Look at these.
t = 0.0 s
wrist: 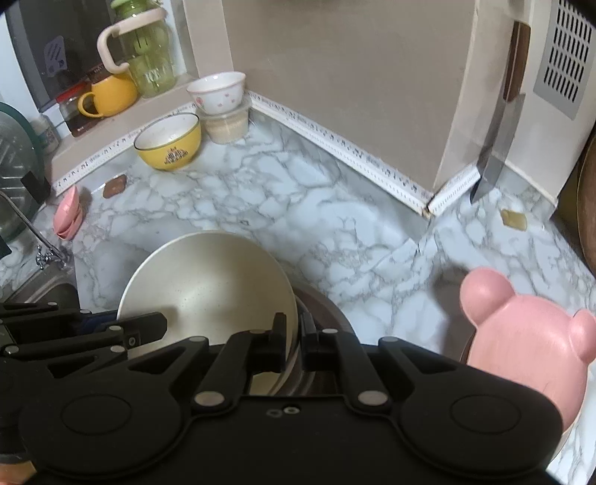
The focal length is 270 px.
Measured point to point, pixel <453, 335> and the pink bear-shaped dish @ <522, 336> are 8.8 cm apart.
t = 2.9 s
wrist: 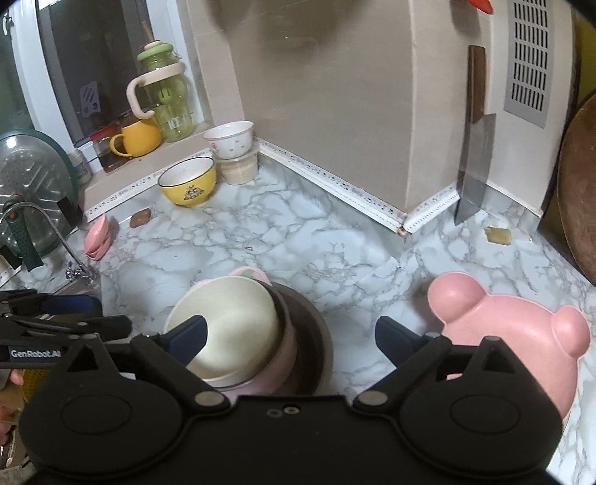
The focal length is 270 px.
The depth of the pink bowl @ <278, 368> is 21.9 cm.
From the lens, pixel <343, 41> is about 26.5 cm away.
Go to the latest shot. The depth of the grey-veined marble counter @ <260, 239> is 46.2 cm.
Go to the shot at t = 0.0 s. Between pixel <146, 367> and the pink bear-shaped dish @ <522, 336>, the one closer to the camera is pixel <146, 367>.
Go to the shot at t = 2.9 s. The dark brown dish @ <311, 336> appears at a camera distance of 27.3 cm.
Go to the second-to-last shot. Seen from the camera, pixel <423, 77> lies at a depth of 20.5 cm.
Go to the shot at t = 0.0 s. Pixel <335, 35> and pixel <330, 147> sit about 16.5 cm from each other.
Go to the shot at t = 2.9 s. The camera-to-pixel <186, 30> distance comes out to 45.4 cm.
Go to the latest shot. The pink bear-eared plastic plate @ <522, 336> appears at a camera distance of 22.8 cm.
